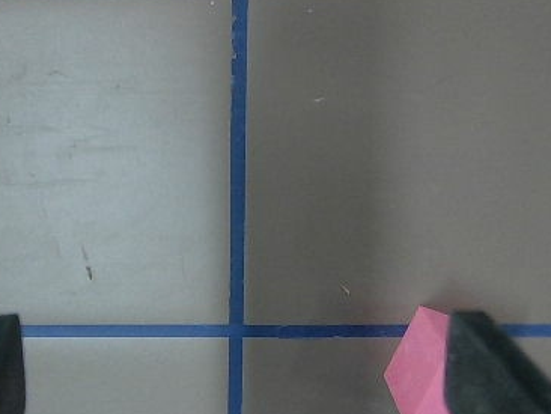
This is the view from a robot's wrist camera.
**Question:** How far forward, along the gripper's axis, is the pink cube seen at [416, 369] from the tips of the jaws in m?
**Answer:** Along the gripper's pointing direction, the pink cube seen at [416, 369] lies ahead of the fingertips by 0.271 meters.

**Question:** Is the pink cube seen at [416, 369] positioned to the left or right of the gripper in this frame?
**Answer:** The pink cube seen at [416, 369] lies to the gripper's right.

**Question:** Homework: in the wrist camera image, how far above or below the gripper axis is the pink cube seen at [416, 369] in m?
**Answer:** Viewed through the wrist-mounted camera, the pink cube seen at [416, 369] is displaced vertically from the gripper's boresight by 0.156 meters down.

